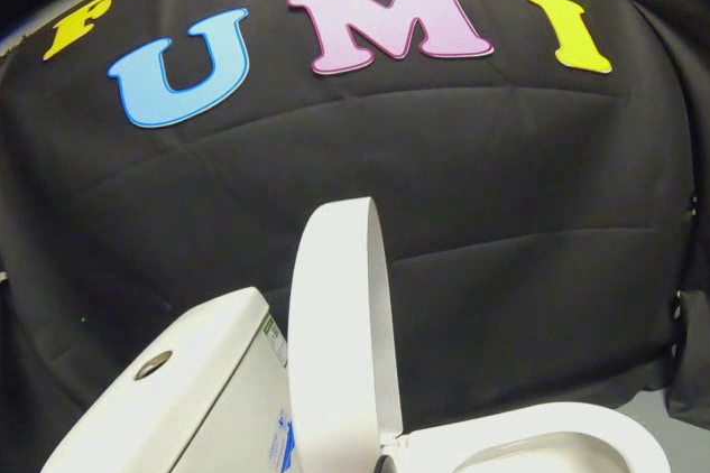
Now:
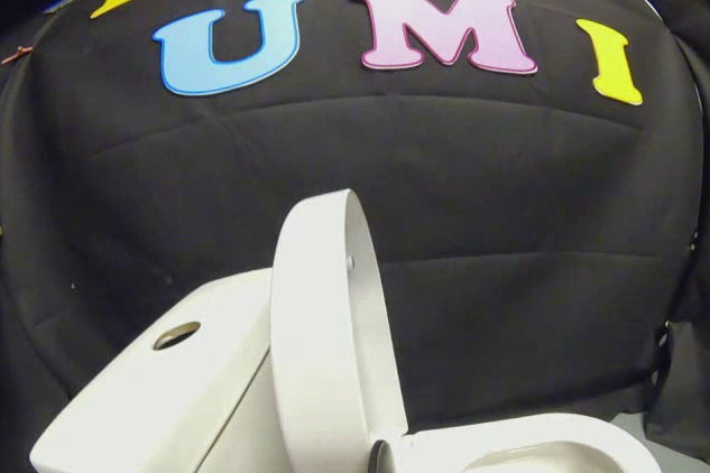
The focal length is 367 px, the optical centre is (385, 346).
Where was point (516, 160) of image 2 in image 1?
[487, 145]
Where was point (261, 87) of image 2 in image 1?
[221, 110]
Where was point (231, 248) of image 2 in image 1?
[219, 269]
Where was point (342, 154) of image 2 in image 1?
[310, 164]
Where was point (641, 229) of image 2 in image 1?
[633, 199]
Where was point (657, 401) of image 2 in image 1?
[677, 376]
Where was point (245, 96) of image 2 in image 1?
[207, 121]
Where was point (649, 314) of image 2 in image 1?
[657, 285]
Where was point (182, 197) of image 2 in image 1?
[167, 225]
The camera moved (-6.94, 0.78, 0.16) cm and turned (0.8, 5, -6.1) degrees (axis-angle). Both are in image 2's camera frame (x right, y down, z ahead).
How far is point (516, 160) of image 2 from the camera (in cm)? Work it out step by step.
Match in image 1: (487, 145)
Lens distortion: too large to triangulate
Depth by eye ≈ 60.5 cm
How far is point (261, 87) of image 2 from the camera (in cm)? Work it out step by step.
Match in image 1: (221, 110)
Lens distortion: too large to triangulate
Depth by eye ≈ 47.7 cm
